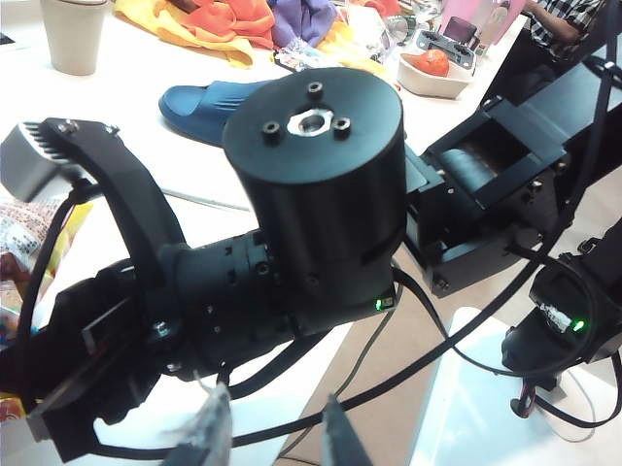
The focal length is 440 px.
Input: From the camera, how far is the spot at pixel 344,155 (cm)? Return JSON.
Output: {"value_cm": 13.7}
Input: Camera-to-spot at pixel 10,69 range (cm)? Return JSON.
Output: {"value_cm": 53.4}
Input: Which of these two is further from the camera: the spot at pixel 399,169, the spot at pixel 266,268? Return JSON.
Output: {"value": "spot at pixel 266,268"}
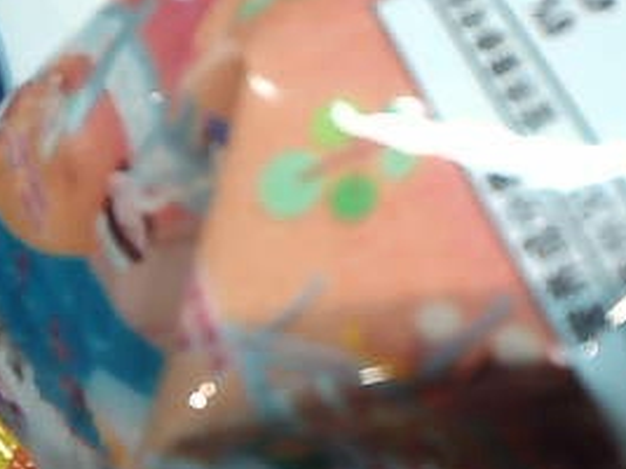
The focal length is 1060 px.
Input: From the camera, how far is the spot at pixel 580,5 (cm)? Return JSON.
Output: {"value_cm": 6.8}
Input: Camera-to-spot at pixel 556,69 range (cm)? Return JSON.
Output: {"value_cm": 6.5}
